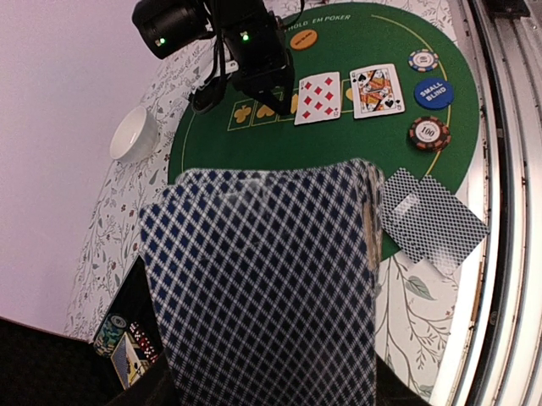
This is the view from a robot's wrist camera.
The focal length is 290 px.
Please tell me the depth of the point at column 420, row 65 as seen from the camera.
approximately 302 millimeters
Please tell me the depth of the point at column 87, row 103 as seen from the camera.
approximately 556 millimeters
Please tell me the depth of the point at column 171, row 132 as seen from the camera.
approximately 525 millimeters
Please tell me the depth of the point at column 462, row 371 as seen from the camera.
approximately 194 millimeters
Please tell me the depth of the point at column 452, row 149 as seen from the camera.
approximately 253 millimeters
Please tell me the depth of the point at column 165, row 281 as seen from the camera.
approximately 65 millimeters
